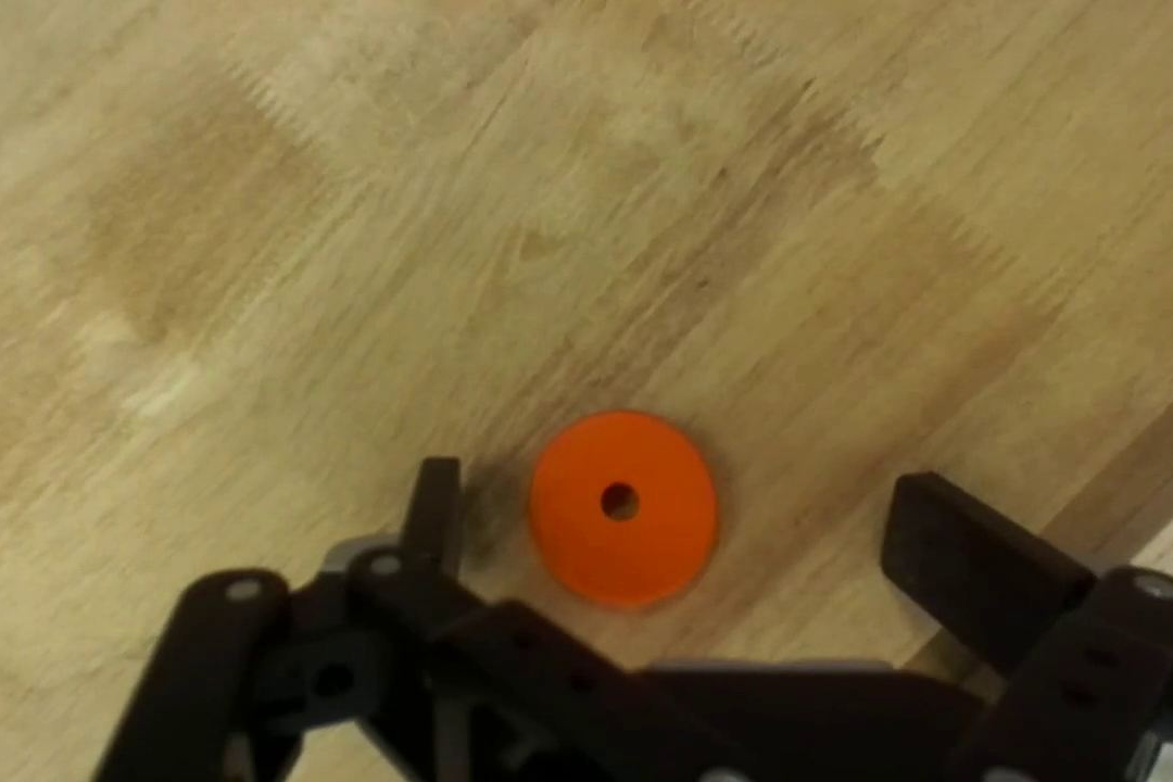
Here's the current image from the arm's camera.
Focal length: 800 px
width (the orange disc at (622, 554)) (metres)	0.036
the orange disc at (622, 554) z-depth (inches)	6.0
